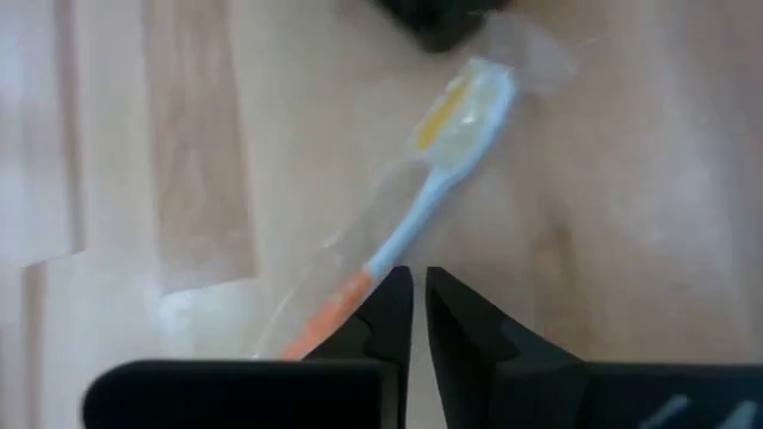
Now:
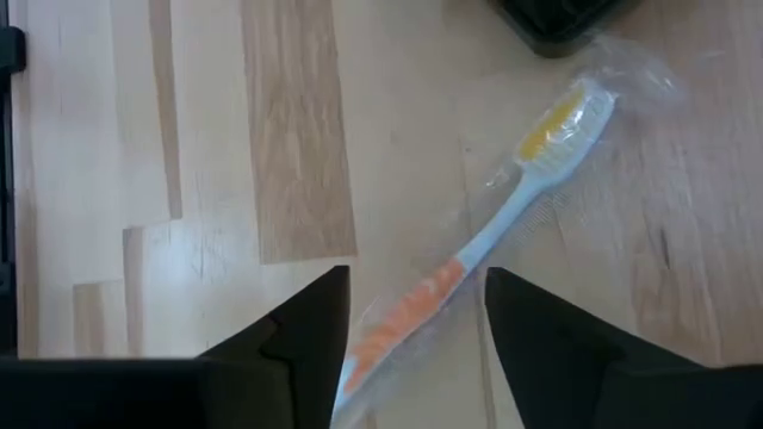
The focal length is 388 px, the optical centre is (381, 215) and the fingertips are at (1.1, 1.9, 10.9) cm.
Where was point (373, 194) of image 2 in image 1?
[274, 208]
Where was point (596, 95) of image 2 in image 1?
[490, 75]
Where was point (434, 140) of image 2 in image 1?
[332, 142]
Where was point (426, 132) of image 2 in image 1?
[324, 136]
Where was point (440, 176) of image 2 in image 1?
[341, 181]
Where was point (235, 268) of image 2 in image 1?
[136, 301]
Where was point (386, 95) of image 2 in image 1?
[284, 101]
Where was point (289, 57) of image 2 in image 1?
[190, 70]
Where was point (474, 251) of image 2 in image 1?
[385, 257]
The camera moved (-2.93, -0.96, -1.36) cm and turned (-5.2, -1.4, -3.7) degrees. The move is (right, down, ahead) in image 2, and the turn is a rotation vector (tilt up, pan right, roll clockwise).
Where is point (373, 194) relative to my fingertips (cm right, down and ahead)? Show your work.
Match in image 1: (274, 208)
Lens distortion: small
Without the rotation = (274, 208) rotated by (5.2, 1.4, 3.7) degrees = (285, 166)
Disparity in x = 285 - 373 = -88 px
Pixels from centre = 285 - 381 = -96 px
Depth = (focal length * move right - pixels from centre * move ahead) / disparity = (388 * (-2.93) - (-96) * (-1.36)) / (-88) = (-1136.84 - 130.56) / (-88) = -1267.4 / (-88) = 14.4 cm
Right of the camera = (x - centre x) * depth / focal length = (373 - 381) * 14.4 / 388 = -0.3 cm
Down from the camera = (y - centre y) * depth / focal length = (194 - 215) * 14.4 / 388 = -0.8 cm
Offset = (right, down, depth) - fingertips = (-0.3, -0.8, 14.4) - (1.1, 1.9, 10.9) = (-1.4, -2.7, 3.5) cm
Between the fingers? no
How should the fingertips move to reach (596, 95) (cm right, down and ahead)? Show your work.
Match in image 1: (490, 75)
Lens distortion: small
Without the rotation = (490, 75) rotated by (5.2, 1.4, 3.7) degrees = (515, 41)
Disparity in x = 515 - 596 = -81 px
Pixels from centre = 515 - 381 = 134 px
Depth = (focal length * move right - pixels from centre * move ahead) / disparity = (388 * (-2.93) - 134 * (-1.36)) / (-81) = (-1136.84 - (-182.24)) / (-81) = -954.6 / (-81) = 11.8 cm
Right of the camera = (x - centre x) * depth / focal length = (596 - 381) * 11.8 / 388 = 6.5 cm
Down from the camera = (y - centre y) * depth / focal length = (95 - 215) * 11.8 / 388 = -3.6 cm
Offset = (right, down, depth) - fingertips = (6.5, -3.6, 11.8) - (1.1, 1.9, 10.9) = (5.4, -5.5, 0.9) cm
Between the fingers? no
